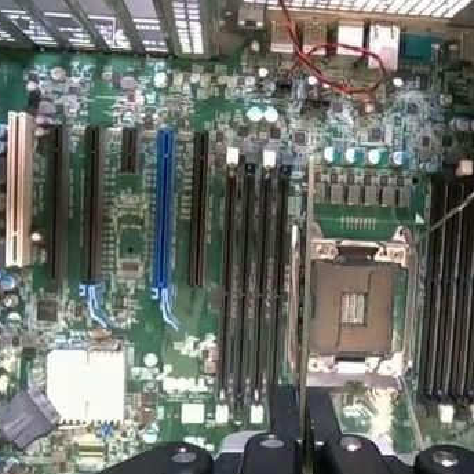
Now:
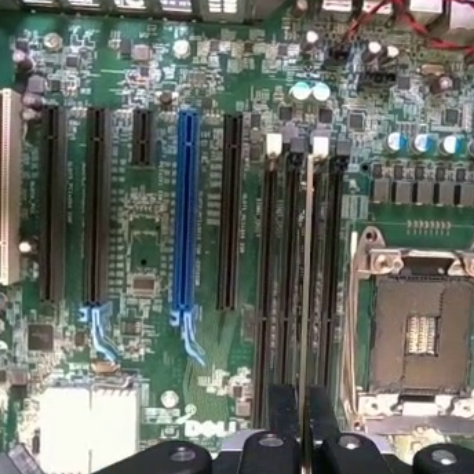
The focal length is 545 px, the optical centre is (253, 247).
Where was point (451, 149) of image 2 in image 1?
[375, 160]
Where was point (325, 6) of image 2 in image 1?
[273, 48]
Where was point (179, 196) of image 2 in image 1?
[159, 197]
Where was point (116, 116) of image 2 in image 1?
[108, 133]
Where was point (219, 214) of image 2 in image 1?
[190, 211]
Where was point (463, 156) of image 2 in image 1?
[385, 165]
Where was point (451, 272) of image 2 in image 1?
[376, 258]
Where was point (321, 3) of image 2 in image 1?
[270, 46]
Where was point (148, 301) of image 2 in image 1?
[133, 280]
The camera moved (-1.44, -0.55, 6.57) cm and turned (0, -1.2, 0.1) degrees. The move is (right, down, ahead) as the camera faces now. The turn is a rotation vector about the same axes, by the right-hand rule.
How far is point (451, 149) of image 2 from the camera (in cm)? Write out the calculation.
Same point in image 1: (375, 160)
Lens distortion: small
With the camera's turn undone = (375, 160) rotated by (0, 1.2, -0.1) degrees = (387, 159)
Parallax in x = 387 - 451 = -64 px
Pixels from centre = 387 - 253 = 134 px
Depth = (focal length · move right - pixels from centre · move ahead) / parallax = (545 · (-1.44) - 134 · 6.57) / (-64) = (-784.8 - 880.38) / (-64) = -1665.18 / (-64) = 26.0 cm
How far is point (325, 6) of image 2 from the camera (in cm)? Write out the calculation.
Same point in image 1: (273, 48)
Lens distortion: small
With the camera's turn undone = (273, 48) rotated by (0, 1.2, -0.1) degrees = (284, 48)
Parallax in y = 48 - 6 = 42 px
Pixels from centre = 48 - 247 = -199 px
Depth = (focal length · move down - pixels from centre · move ahead) / parallax = (545 · (-0.55) - (-199) · 6.57) / 42 = (-299.75 - (-1307.43)) / 42 = 1007.68 / 42 = 24.0 cm
